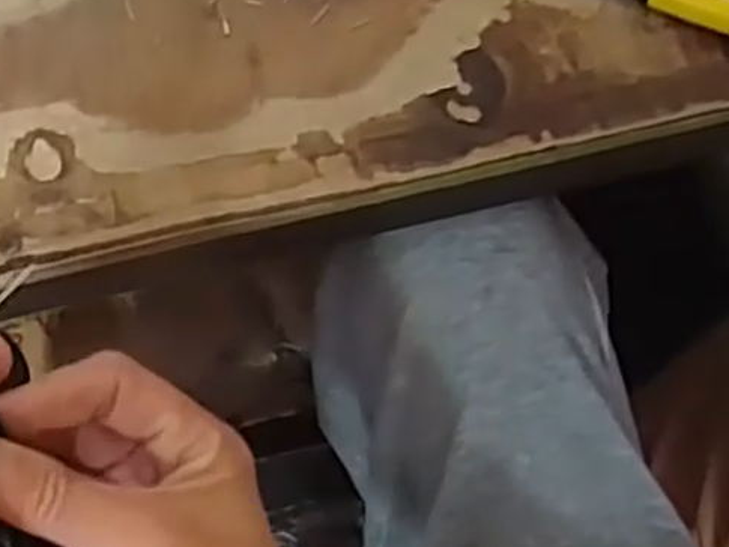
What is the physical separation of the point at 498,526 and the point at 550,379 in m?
0.067

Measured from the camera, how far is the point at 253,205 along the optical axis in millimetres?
393

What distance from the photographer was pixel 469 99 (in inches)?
16.05

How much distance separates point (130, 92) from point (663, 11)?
0.699ft

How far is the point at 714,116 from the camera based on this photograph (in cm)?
41.5

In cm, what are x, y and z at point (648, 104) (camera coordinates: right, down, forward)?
(11.0, -6.5, 41.0)

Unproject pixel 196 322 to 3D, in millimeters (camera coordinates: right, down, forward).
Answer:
(-185, 54, 1105)

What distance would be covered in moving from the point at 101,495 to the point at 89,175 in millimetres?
154

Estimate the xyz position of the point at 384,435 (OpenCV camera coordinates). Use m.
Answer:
(0.008, 0.074, 0.462)

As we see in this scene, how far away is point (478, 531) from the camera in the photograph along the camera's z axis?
1.429 ft

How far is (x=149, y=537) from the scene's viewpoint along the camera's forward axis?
28.0 cm

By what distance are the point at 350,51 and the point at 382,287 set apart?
109mm

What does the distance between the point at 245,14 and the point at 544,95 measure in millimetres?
125

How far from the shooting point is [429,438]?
0.450 meters

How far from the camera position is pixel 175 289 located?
3.602 feet

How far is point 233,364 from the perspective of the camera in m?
1.107

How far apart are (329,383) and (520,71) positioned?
19.6 cm

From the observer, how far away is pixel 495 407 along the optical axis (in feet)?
1.427
